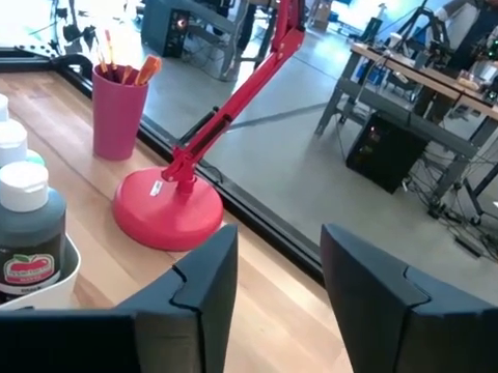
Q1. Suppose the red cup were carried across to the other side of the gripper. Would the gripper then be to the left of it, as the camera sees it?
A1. yes

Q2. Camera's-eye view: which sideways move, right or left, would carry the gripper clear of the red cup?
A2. right

